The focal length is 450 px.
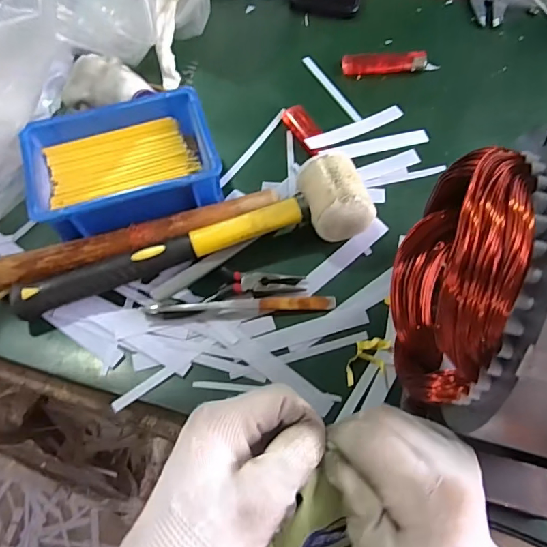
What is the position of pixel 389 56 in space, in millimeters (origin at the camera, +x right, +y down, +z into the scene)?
(119, -223, 464)

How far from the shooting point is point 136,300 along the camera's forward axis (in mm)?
362

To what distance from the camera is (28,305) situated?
0.342 m

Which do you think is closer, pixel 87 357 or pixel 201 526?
pixel 201 526

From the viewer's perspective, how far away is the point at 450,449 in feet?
0.689

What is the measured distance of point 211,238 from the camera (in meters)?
0.355

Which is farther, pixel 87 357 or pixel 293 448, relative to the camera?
pixel 87 357

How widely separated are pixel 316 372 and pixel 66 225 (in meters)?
0.224

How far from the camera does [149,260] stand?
0.349 meters

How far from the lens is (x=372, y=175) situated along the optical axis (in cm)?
40.8

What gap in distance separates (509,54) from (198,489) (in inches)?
20.33

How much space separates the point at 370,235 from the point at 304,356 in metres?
0.121

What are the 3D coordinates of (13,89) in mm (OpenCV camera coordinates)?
(-198, -140, 352)

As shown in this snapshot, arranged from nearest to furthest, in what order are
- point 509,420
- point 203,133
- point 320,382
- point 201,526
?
1. point 201,526
2. point 509,420
3. point 320,382
4. point 203,133

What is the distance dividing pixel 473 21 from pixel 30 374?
56.1 centimetres

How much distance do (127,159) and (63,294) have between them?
125 millimetres

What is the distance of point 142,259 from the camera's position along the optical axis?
347 millimetres

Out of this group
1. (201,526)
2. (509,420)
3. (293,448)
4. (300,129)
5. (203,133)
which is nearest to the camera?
(201,526)

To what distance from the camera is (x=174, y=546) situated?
17.8 centimetres

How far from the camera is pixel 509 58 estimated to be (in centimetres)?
47.4

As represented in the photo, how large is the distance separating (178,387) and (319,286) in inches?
5.31

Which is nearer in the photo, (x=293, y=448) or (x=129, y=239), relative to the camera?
(x=293, y=448)

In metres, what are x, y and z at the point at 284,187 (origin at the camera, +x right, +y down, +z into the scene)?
(0.010, -0.077, 0.404)
